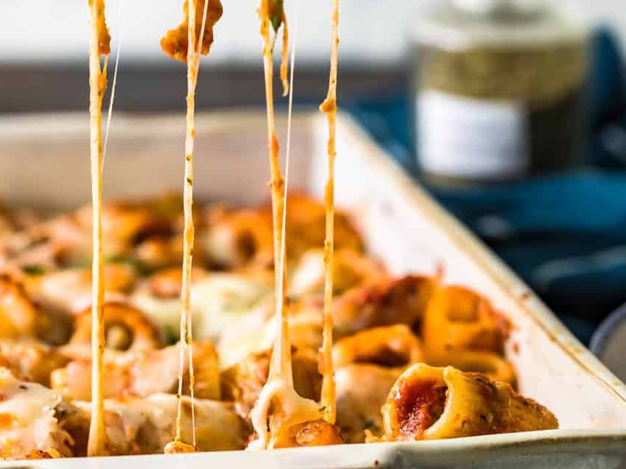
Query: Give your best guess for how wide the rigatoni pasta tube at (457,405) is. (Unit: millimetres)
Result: 15 millimetres
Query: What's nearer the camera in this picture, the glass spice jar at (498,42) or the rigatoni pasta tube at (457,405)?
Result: the rigatoni pasta tube
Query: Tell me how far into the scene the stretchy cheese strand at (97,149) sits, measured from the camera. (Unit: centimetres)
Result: 62 centimetres
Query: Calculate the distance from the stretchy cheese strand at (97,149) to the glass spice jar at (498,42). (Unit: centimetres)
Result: 39 centimetres
